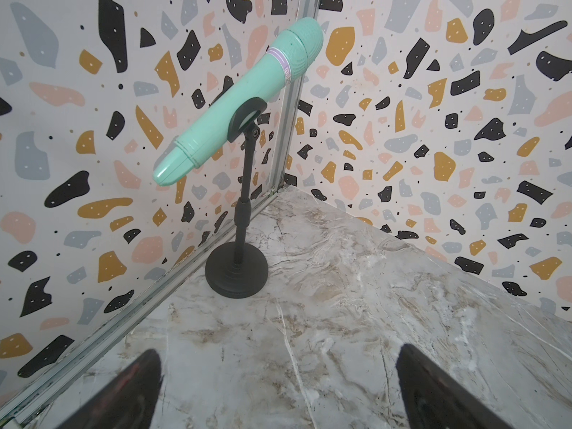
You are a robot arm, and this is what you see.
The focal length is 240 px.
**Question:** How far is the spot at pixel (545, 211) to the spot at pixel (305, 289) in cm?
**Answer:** 48.1 centimeters

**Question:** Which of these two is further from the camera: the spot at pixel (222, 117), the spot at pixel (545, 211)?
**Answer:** the spot at pixel (545, 211)

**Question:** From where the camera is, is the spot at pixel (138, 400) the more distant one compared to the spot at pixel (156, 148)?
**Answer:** no

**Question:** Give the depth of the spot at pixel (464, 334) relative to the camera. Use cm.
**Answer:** 43.3 centimeters

